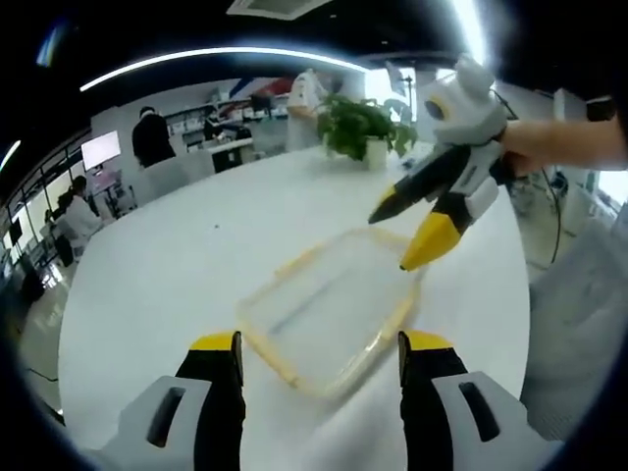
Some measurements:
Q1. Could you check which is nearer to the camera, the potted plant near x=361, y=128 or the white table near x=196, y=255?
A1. The white table

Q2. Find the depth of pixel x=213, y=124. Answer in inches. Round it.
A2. 124 in

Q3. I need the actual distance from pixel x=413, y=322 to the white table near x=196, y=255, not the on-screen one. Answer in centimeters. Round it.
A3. 36 cm

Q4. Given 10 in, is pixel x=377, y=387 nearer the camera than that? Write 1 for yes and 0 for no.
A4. 1

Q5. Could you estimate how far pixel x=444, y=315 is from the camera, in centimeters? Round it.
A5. 20 cm

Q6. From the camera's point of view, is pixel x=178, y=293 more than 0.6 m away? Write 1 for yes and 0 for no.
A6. 0

